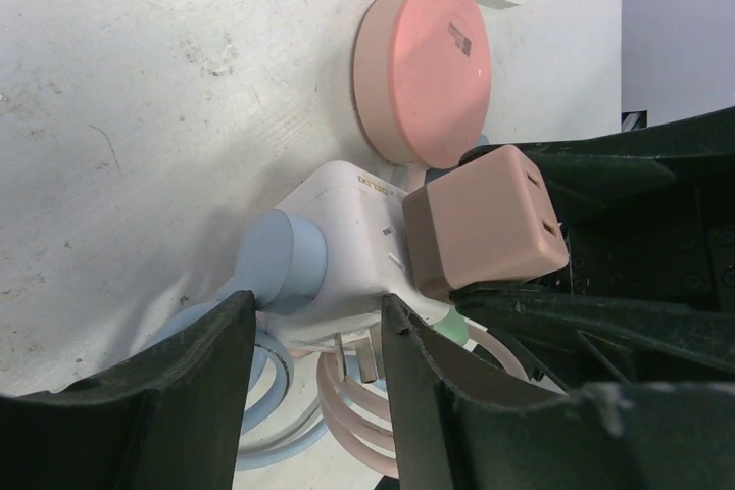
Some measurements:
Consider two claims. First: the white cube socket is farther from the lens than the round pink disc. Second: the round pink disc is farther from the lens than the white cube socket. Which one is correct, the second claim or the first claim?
the second claim
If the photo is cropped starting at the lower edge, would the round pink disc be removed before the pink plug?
no
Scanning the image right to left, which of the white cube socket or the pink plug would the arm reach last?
the white cube socket
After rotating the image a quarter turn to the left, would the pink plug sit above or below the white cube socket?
above
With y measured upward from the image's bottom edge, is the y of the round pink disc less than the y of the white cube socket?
no
